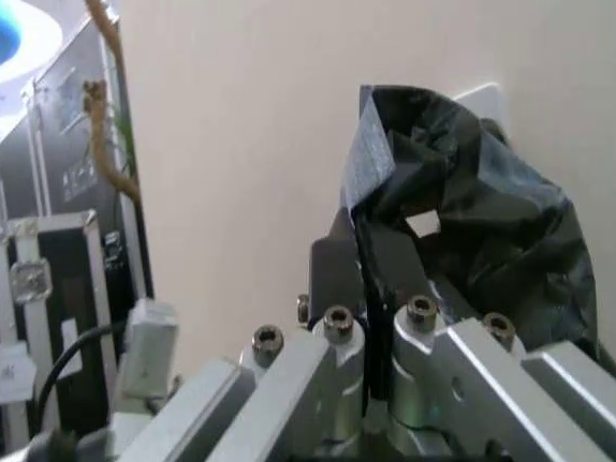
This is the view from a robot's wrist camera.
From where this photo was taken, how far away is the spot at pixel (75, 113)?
That's 150.6 cm.
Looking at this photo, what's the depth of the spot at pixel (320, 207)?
Roughly 44.5 cm.
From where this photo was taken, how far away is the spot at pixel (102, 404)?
It's 102.0 cm away.
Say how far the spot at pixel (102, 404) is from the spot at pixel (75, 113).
approx 98.9 cm
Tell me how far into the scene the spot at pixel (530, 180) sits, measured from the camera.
The depth is 16.3 cm.
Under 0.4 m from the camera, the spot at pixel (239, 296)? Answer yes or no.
No
